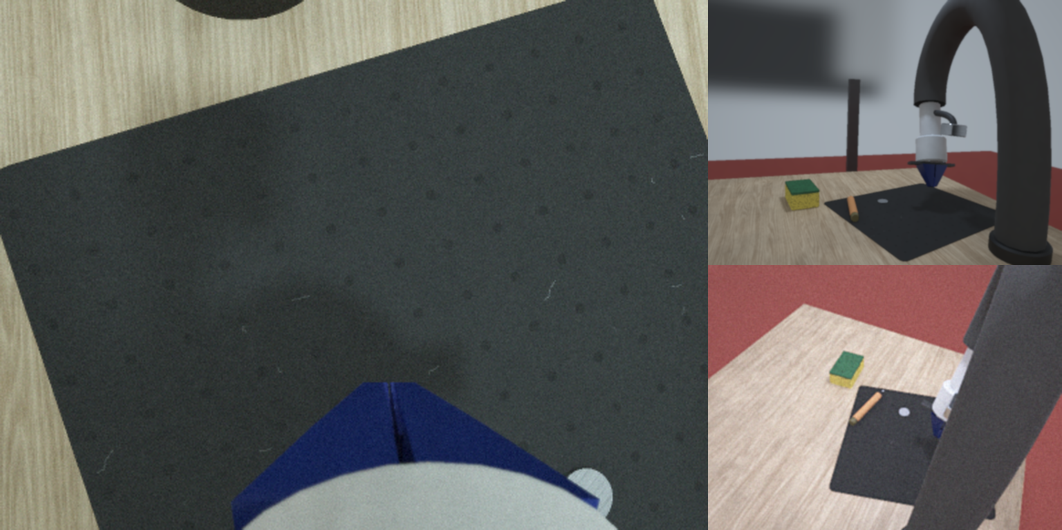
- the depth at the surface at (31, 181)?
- Around 5.9 inches
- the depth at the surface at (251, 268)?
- Around 6.1 inches
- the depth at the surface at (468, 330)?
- Around 6.3 inches
